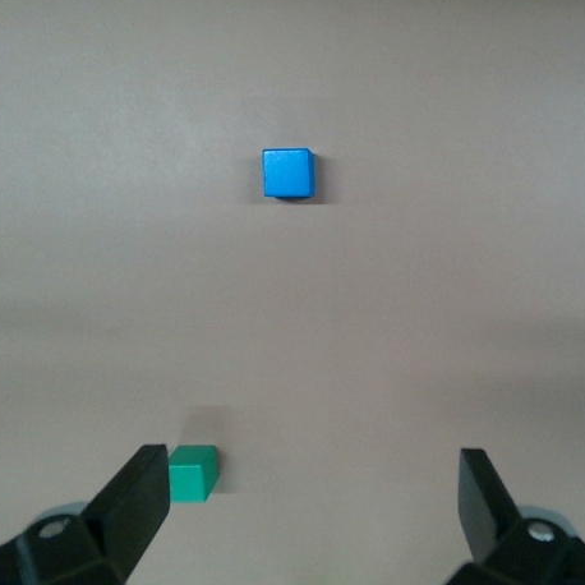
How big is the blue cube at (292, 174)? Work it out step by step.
Real span ≈ 5.6 cm
Endpoints: (262, 174), (316, 174)
Span in the image = 316 - 262 = 54 px
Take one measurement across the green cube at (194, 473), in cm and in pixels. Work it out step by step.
Real span ≈ 6.6 cm
Endpoints: (194, 446), (194, 502)
Span in the image = 502 - 446 = 56 px
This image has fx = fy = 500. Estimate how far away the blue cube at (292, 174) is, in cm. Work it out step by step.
Depth = focal length * real span / span in the image = 500 * 5.6 / 54 = 51.9 cm
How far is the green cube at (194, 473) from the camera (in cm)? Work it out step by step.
Depth = focal length * real span / span in the image = 500 * 6.6 / 56 = 58.9 cm
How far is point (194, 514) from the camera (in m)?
0.644
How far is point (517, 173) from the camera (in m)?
0.560
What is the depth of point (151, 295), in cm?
60.0
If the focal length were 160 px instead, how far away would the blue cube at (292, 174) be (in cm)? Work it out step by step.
Depth = focal length * real span / span in the image = 160 * 5.6 / 54 = 16.6 cm
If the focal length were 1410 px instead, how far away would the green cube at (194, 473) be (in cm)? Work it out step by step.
Depth = focal length * real span / span in the image = 1410 * 6.6 / 56 = 166.2 cm
